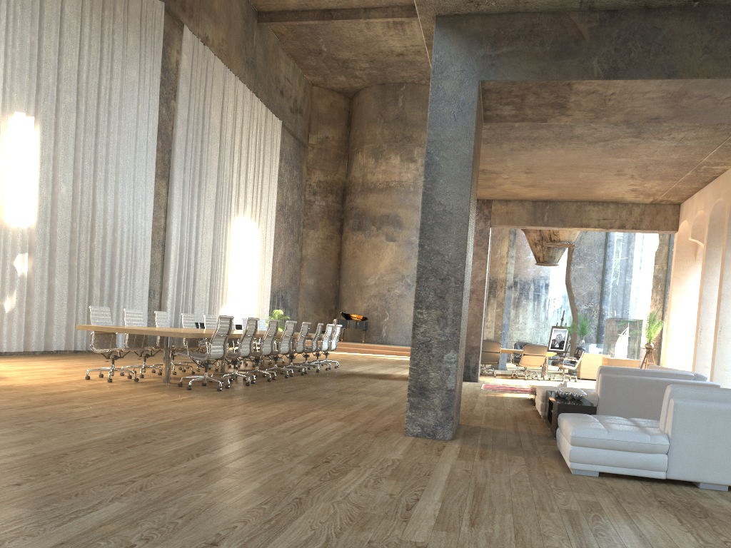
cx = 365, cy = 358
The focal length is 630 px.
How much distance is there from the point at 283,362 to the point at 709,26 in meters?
11.3

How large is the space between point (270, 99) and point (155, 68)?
8.29m

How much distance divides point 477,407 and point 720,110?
174 inches

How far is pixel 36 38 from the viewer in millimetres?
11559

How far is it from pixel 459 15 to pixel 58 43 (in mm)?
9998

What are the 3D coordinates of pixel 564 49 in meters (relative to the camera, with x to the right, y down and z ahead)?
(1.73, -2.70, 5.47)

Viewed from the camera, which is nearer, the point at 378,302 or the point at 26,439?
the point at 26,439

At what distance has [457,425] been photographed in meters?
6.61

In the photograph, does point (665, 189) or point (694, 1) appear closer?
point (694, 1)

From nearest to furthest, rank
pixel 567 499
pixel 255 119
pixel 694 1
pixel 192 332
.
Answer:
pixel 567 499 < pixel 694 1 < pixel 192 332 < pixel 255 119

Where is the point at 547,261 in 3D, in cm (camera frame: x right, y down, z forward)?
(631, -337, 2171)

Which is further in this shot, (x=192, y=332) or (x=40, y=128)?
(x=40, y=128)

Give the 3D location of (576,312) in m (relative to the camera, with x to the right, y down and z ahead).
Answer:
(6.41, -1.42, 19.06)

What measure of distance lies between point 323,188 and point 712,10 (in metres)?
24.1

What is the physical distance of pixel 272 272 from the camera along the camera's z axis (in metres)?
24.8

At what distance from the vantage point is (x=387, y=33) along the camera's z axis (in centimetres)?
2248

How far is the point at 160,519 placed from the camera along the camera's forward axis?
299 centimetres

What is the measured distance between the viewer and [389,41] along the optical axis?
23.1 metres

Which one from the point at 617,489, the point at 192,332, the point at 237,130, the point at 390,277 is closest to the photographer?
the point at 617,489

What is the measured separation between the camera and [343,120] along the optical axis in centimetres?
2878

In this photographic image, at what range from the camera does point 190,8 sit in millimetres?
17202

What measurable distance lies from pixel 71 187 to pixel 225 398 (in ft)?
25.5

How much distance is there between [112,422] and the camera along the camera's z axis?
18.1ft
